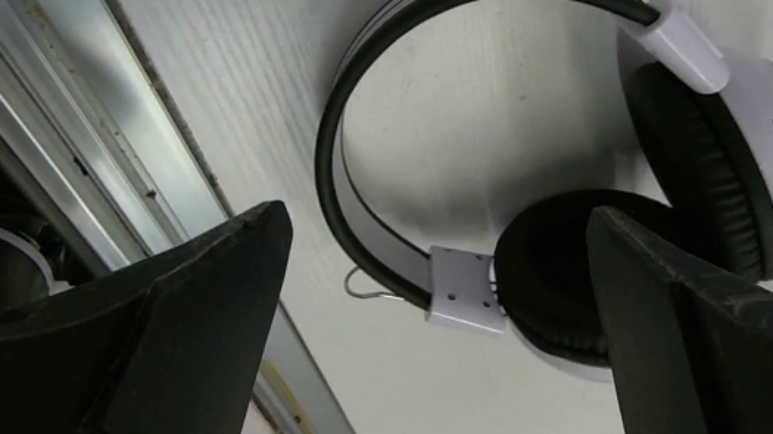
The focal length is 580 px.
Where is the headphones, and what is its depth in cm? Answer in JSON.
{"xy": [736, 149], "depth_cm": 19.9}
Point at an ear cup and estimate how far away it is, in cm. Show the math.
Pixel: (697, 150)
Endpoints: (654, 65), (760, 278)
Size in pixels = √((760 − 654)² + (278 − 65)²) = 238 px
True size ≈ 9.1 cm
Distance = focal length × true size ÷ size in pixels = 580 × 9.1 ÷ 238 = 22.2 cm
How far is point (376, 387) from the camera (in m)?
0.352
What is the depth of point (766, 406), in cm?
6.3
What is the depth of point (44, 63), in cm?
21.0
